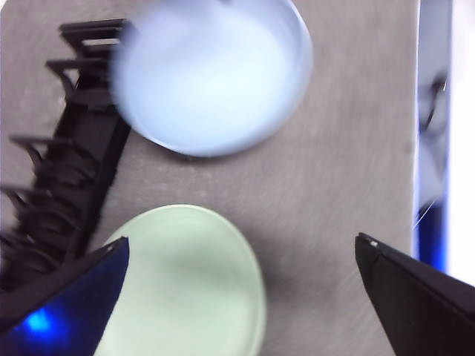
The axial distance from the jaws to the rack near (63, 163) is 30.7 cm.
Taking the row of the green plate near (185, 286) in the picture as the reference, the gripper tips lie above it.
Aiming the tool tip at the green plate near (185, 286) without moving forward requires 6.1 cm to the left and 16.0 cm down.
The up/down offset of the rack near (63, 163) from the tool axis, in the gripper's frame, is 6.5 cm down.
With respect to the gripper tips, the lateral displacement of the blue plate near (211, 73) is 4.0 cm to the left.
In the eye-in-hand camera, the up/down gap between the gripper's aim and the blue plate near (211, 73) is 4.6 cm up.
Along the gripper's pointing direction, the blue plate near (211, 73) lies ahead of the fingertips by 34.1 cm.
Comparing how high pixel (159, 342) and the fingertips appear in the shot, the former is lower.
